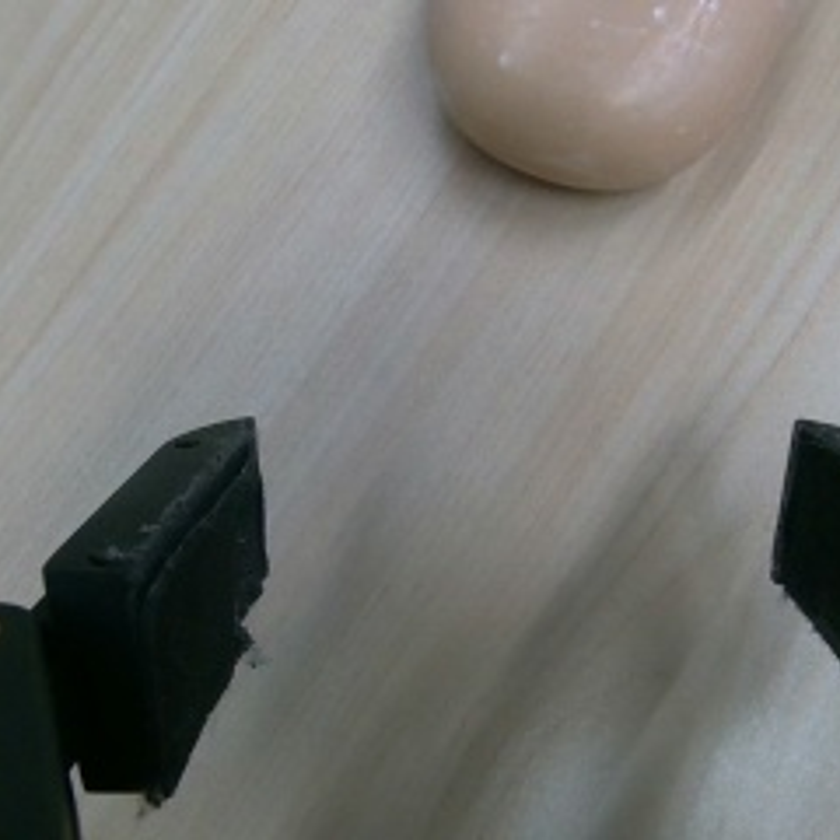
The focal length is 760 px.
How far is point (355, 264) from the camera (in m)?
0.135
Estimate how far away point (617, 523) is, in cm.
12.5
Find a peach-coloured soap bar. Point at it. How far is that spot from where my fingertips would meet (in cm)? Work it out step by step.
Where the fingertips would meet: pixel (520, 470), depth ~ 11.4 cm
Peach-coloured soap bar: pixel (596, 89), depth ~ 11.2 cm
Ahead = object depth - fingertip depth = 11.2 - 11.4 = -0.2 cm
Right of the fingertips ~ 1.1 cm
Down from the fingertips ~ -5.7 cm
Distance = sqrt(ahead**2 + right**2 + down**2) = sqrt((-0.2)**2 + 1.1**2 + (-5.7)**2) = 5.8 cm
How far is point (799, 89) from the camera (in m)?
0.137
